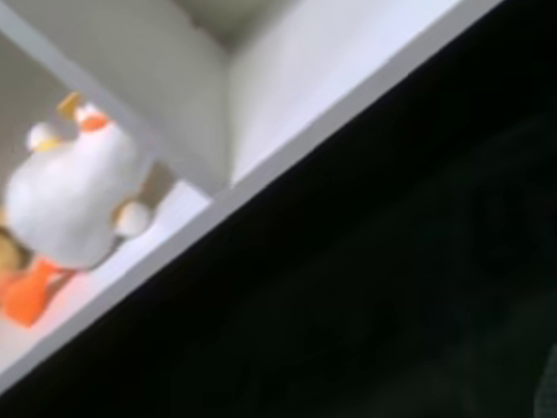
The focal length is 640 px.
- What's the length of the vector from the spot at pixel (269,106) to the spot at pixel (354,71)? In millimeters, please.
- 60 millimeters
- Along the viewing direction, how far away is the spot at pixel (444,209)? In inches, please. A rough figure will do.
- 14 inches
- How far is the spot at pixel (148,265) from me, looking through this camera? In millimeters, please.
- 352 millimeters
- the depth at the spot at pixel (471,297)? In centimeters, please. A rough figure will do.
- 30 centimeters
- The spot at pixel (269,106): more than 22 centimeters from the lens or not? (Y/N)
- Y
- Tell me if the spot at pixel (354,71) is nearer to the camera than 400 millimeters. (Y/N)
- Y
